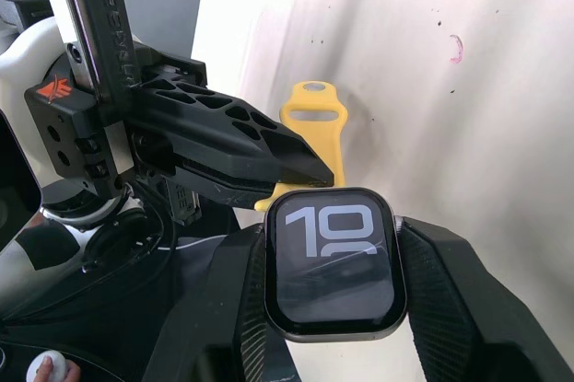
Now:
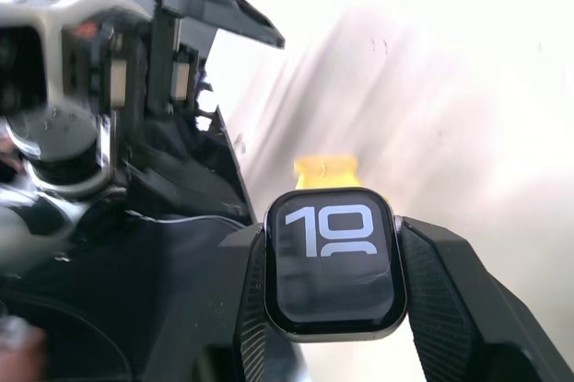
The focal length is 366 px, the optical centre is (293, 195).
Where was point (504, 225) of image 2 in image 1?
[459, 180]
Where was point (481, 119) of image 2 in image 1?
[424, 74]
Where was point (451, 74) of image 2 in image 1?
[393, 34]
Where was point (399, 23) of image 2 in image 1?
out of view
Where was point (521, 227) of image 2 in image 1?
[474, 178]
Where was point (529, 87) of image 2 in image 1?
[462, 31]
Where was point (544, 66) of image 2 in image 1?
[473, 5]
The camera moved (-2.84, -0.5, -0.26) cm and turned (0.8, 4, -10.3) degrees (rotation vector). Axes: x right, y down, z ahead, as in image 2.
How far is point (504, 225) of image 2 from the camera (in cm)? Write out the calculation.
Match in image 1: (459, 180)
Lens distortion: small
Corrected for the turn = (459, 180) rotated by (-0.8, -4, 10.3) degrees = (429, 212)
Parallax in x = 429 − 504 = -75 px
Pixels from centre = 429 − 293 = 136 px
Depth = (focal length × move right − pixels from centre × move ahead) ÷ parallax = (366 × (-2.84) − 136 × (-0.26)) ÷ (-75) = (-1039.44 − (-35.36)) ÷ (-75) = -1004.08 ÷ (-75) = 13.4 cm
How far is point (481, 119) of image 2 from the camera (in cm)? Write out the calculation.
Match in image 1: (424, 74)
Lens distortion: small
Corrected for the turn = (424, 74) rotated by (-0.8, -4, 10.3) degrees = (414, 105)
Parallax in x = 414 − 481 = -67 px
Pixels from centre = 414 − 293 = 121 px
Depth = (focal length × move right − pixels from centre × move ahead) ÷ parallax = (366 × (-2.84) − 121 × (-0.26)) ÷ (-67) = (-1039.44 − (-31.46)) ÷ (-67) = -1007.98 ÷ (-67) = 15.0 cm
